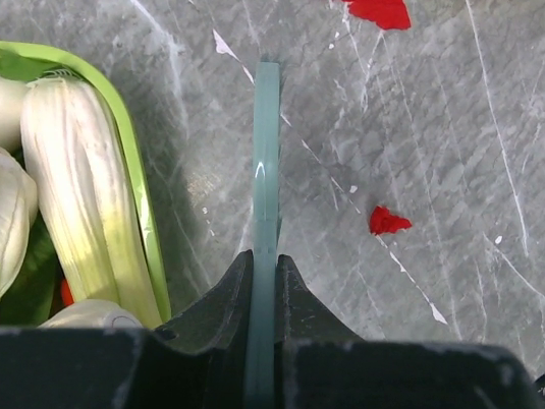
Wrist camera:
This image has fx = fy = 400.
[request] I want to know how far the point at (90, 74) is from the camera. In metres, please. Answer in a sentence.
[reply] The estimated depth of the point at (90, 74) from the camera is 0.251 metres.
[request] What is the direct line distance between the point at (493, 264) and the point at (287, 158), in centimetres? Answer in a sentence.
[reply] The vector from the point at (493, 264) to the point at (287, 158) has a length of 21.1 centimetres.
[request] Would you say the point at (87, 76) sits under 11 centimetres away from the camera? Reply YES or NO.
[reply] NO
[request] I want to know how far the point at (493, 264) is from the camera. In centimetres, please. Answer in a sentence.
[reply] From the viewpoint of this photo, the point at (493, 264) is 35.3 centimetres away.
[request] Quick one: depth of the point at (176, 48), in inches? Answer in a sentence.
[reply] The distance from the camera to the point at (176, 48) is 13.0 inches.
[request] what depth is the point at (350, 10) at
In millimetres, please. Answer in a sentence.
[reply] The camera sees the point at (350, 10) at a depth of 334 millimetres.
